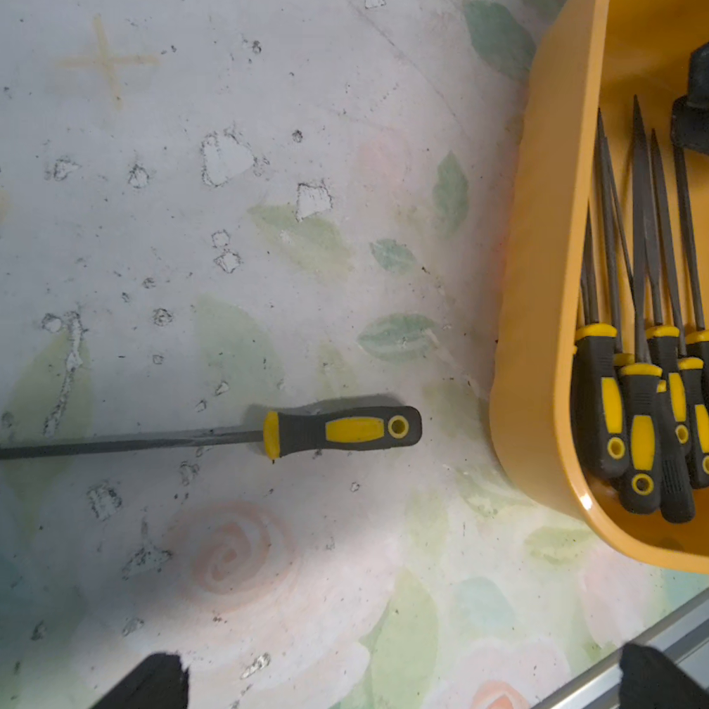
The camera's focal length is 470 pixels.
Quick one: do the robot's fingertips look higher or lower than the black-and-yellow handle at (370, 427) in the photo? Lower
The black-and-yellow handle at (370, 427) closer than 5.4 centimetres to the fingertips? No
